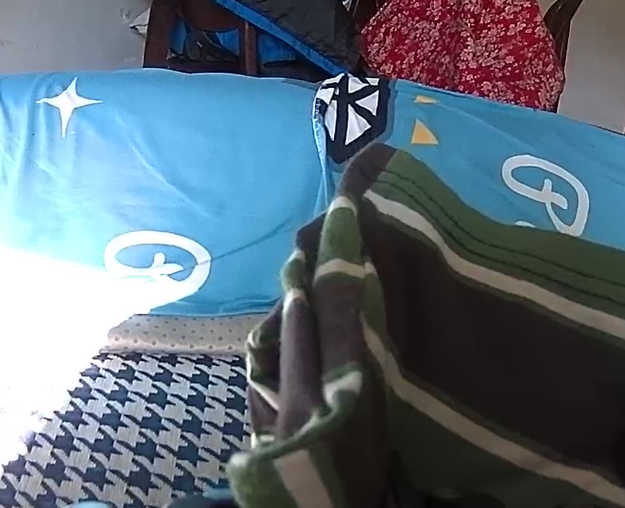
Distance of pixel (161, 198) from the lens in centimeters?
40.7 centimetres
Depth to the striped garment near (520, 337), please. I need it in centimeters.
16.1 centimetres
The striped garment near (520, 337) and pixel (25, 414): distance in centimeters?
29.2 centimetres
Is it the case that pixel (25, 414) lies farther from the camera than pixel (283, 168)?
No
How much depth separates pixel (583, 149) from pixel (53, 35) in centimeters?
73.6 centimetres
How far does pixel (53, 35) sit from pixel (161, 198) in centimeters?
101.5 centimetres
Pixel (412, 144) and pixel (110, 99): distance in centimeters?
21.8 centimetres
